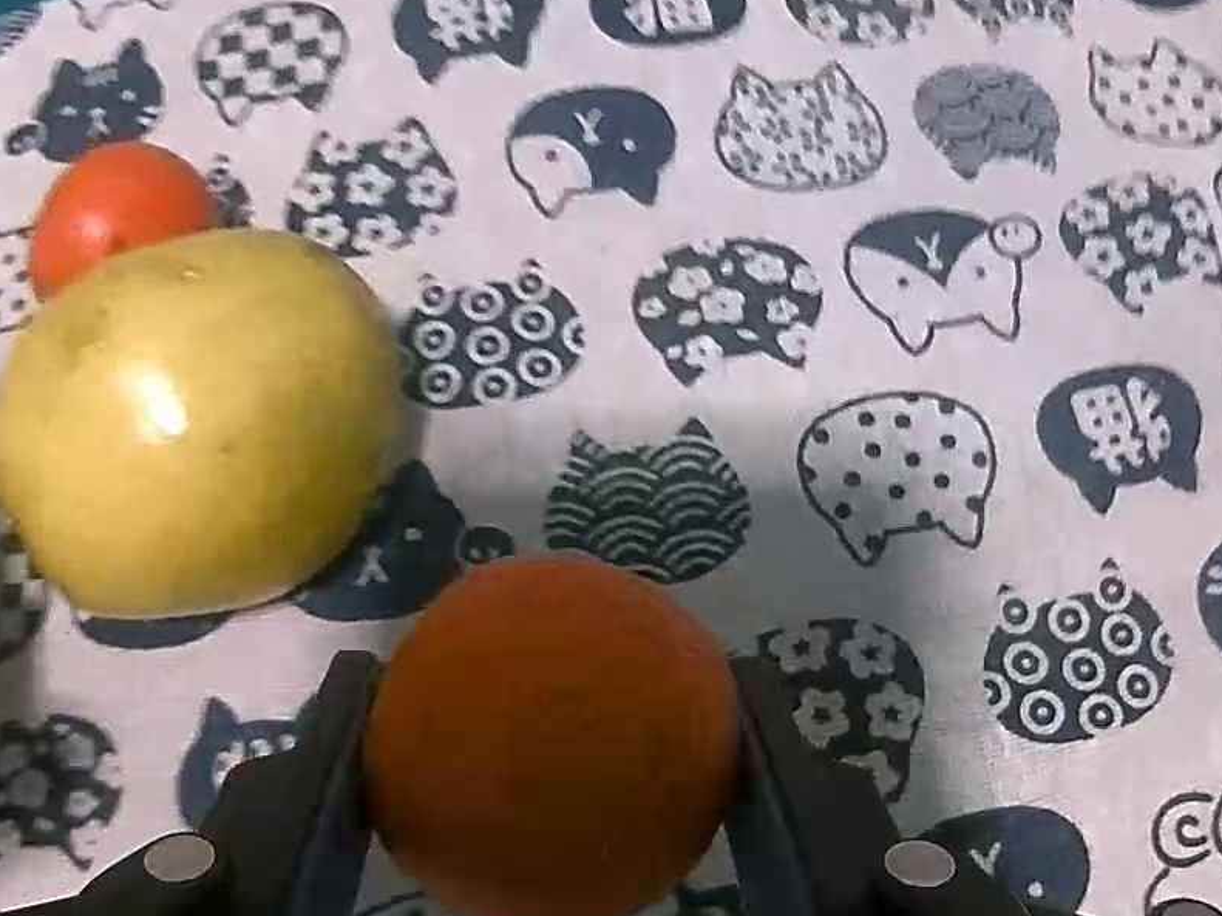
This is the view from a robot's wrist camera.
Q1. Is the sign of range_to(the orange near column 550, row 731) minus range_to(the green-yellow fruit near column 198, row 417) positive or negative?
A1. negative

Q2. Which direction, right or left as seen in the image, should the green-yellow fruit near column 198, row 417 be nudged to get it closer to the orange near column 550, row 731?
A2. right

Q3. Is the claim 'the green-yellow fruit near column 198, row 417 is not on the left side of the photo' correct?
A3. no

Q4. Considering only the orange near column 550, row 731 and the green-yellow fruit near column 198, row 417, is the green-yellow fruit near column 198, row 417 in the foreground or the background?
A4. the background

